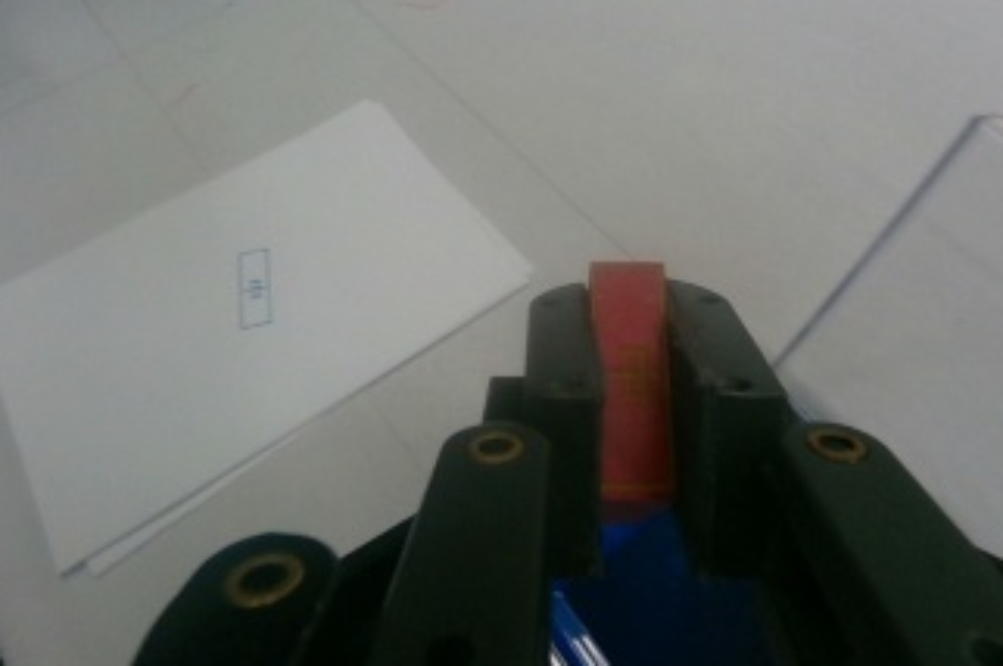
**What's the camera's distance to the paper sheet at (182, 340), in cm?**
Roughly 21.1 cm from the viewpoint.

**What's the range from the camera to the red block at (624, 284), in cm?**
I'd say 10.9 cm.

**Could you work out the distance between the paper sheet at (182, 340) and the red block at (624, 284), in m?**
About 0.165 m, straight-line.

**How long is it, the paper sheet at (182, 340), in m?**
Estimated 0.152 m.

